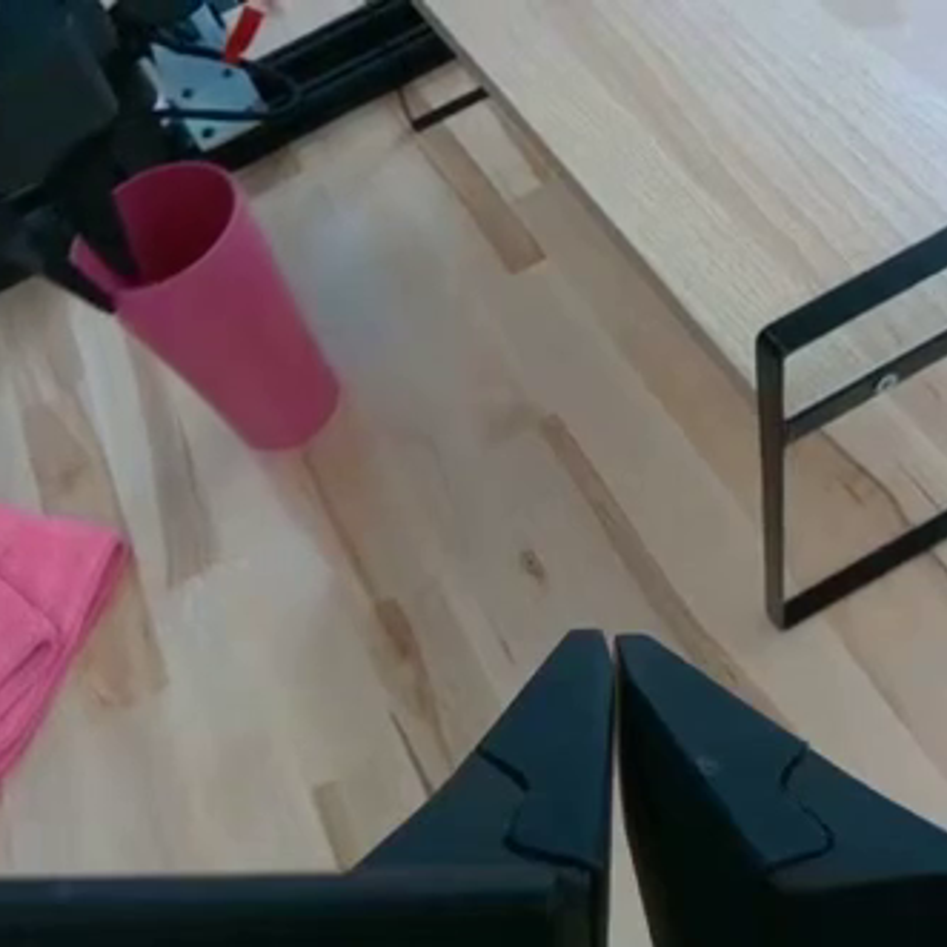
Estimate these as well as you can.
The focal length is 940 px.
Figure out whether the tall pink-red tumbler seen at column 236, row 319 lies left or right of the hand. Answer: left
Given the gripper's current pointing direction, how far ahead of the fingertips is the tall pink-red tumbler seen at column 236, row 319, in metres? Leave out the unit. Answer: 0.308
